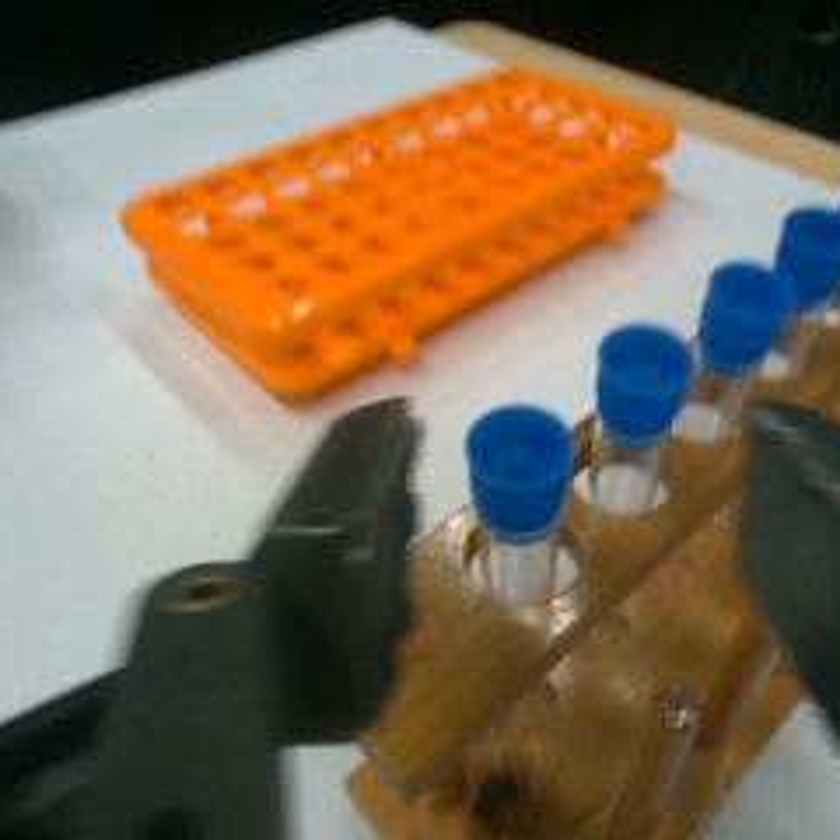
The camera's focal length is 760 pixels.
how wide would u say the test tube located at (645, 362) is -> Measured across, the test tube located at (645, 362) comes to 13 mm.
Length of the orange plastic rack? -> The overall length of the orange plastic rack works out to 243 mm.
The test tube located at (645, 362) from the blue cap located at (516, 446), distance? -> Measured point to point, the test tube located at (645, 362) and the blue cap located at (516, 446) are 36 mm apart.
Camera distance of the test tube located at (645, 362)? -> The test tube located at (645, 362) sits 133 mm from the camera.
